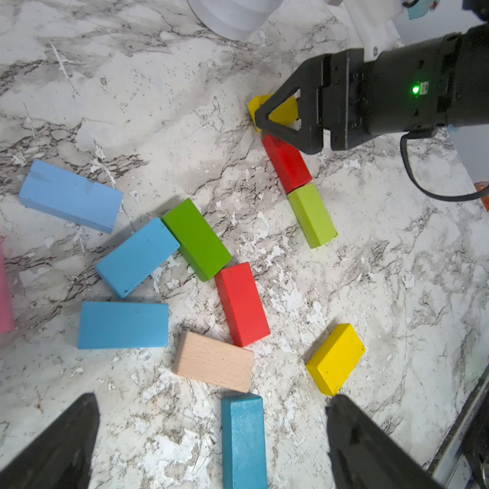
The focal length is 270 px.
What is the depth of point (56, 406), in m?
0.171
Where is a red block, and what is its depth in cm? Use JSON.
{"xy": [285, 164], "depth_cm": 28.2}
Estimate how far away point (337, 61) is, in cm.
19.0
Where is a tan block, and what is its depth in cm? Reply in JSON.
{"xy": [214, 359], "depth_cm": 20.5}
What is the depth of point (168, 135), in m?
0.250
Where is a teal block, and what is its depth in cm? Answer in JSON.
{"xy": [243, 441], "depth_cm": 20.1}
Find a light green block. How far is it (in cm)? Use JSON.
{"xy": [312, 216], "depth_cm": 27.9}
